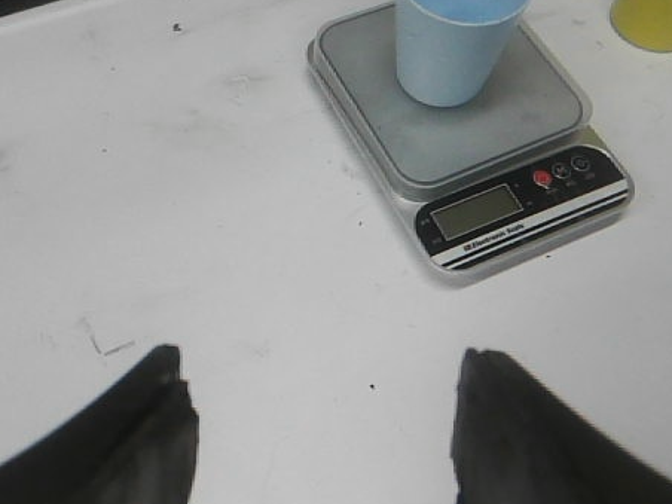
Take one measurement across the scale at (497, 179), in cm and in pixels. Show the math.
Actual size ≈ 14.5 cm
Edge pixels: (376, 178), (560, 68)
Size in pixels = √((560 - 376)² + (178 - 68)²) = 214 px
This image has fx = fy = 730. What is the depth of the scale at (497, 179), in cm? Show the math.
Depth = focal length × actual size / size in pixels = 730 × 14.5 / 214 = 49.5 cm
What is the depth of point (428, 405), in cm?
40.1
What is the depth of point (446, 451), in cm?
38.7
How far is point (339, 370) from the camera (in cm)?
40.8
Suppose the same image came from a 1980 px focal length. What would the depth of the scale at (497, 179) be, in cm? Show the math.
Depth = focal length × actual size / size in pixels = 1980 × 14.5 / 214 = 134.2 cm
